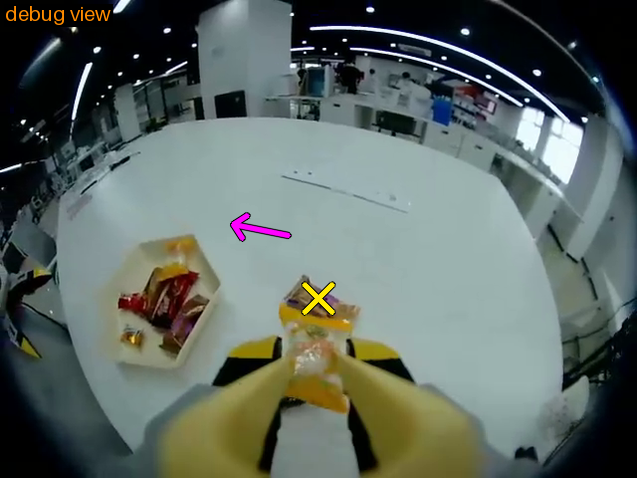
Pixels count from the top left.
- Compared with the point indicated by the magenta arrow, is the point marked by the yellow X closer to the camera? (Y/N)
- Y
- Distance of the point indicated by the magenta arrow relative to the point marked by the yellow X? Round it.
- About 8 in
